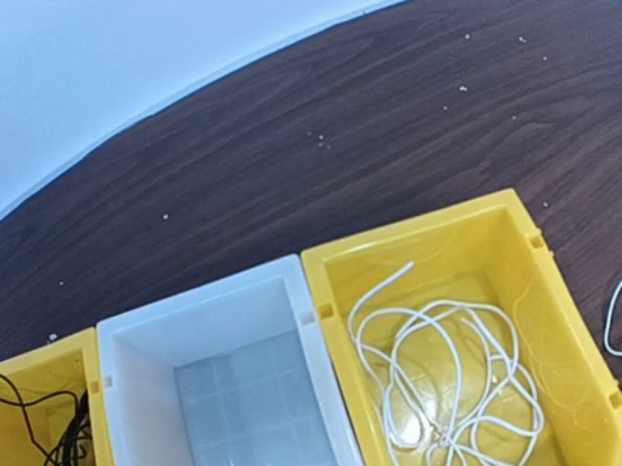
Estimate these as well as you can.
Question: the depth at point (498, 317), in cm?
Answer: 25.8 cm

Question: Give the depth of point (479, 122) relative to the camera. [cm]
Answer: 34.6 cm

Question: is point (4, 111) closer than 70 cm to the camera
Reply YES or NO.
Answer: YES

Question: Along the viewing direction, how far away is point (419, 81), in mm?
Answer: 381 mm

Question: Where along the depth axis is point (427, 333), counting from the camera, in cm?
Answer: 26.3 cm

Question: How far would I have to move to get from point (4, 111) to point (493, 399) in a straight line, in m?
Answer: 0.487 m

